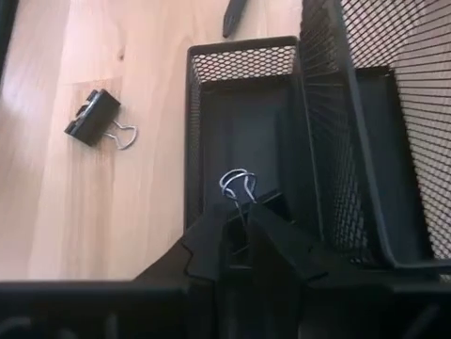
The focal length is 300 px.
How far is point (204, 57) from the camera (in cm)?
16.0
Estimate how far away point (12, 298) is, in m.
0.032
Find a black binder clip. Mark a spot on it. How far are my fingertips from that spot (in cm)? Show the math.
Where the fingertips would meet: pixel (243, 222), depth ≈ 10.9 cm
Black binder clip: pixel (86, 128), depth ≈ 17.9 cm
Forward = object depth - fingertip depth = 17.9 - 10.9 = 7.0 cm
Right of the fingertips ≈ -8.5 cm
Down from the fingertips ≈ -4.3 cm
Total distance = √(forward² + right² + down²) = √(7.0² + (-8.5)² + (-4.3)²) = 11.8 cm
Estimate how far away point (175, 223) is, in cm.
16.1
